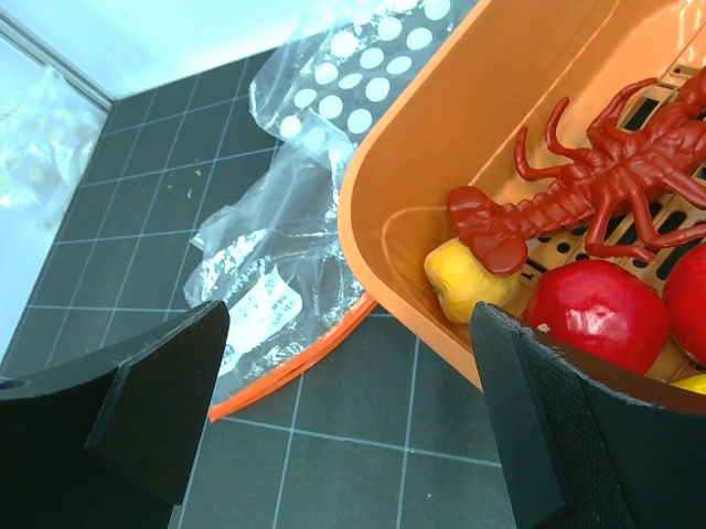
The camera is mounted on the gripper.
Quick sanity check: is the orange basket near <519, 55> closer than 10 centimeters to the end effector tips? Yes or no? -> no
To get my fingers lined up with the yellow fruit near <461, 281>, which way and how far do I move sideways? Answer in centimeters. -> 7.3 centimeters right
Tell me the along-axis distance from the gripper's tips to the food near <589, 303>. Answer in centimeters. -> roughly 5.1 centimeters
Gripper needs to go left or right to reach the food near <589, 303>? -> right
